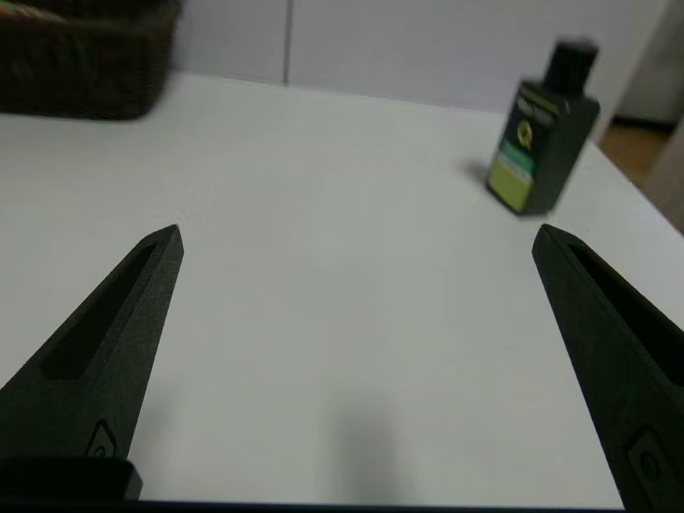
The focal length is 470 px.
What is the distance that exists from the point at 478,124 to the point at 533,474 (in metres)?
0.50

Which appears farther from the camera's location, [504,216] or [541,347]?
[504,216]

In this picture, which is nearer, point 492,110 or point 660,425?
point 660,425

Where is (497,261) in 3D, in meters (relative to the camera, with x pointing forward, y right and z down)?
(0.369, 0.121, 0.004)

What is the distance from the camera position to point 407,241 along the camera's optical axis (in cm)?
37.3

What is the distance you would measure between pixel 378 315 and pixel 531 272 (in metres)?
0.14

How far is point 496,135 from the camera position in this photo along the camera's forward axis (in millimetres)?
600

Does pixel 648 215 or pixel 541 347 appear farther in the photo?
pixel 648 215

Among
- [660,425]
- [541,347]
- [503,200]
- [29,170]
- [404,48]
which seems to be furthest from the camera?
[404,48]

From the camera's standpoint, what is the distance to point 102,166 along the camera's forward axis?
0.40 m

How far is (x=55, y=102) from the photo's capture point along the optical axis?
0.46 meters

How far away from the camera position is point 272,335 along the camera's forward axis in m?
0.27

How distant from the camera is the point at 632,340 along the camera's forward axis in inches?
3.51

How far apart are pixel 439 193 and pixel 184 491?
34.0cm

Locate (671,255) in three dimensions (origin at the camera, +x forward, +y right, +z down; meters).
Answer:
(0.417, 0.286, -0.001)

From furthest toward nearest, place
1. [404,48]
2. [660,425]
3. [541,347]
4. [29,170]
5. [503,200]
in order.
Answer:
[404,48] > [503,200] > [29,170] > [541,347] > [660,425]

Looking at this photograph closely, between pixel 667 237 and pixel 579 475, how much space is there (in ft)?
1.01

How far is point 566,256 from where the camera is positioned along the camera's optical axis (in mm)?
114

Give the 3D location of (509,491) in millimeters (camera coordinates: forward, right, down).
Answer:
(217, 77, 109)

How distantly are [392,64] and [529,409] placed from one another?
20.51 inches

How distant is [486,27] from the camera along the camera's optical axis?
24.14 inches

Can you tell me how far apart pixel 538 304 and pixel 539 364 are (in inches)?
2.34

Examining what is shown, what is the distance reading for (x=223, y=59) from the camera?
25.17 inches
